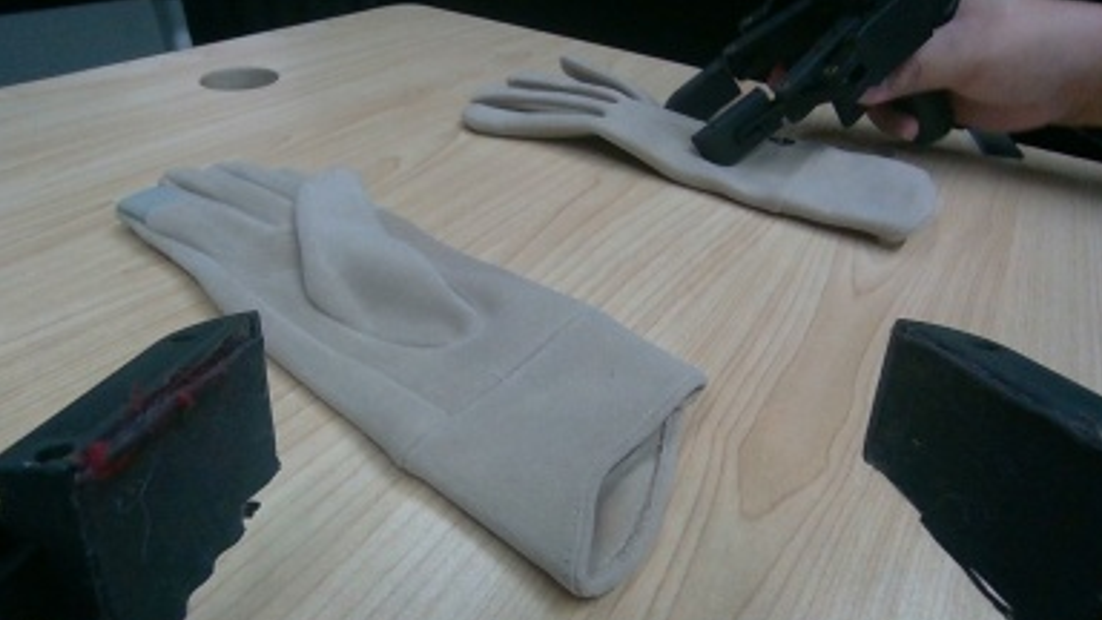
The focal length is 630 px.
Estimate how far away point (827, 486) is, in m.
0.170
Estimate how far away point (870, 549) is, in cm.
15.4
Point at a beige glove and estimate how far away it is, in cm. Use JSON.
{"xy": [862, 193], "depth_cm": 29.3}
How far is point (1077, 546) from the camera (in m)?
0.063
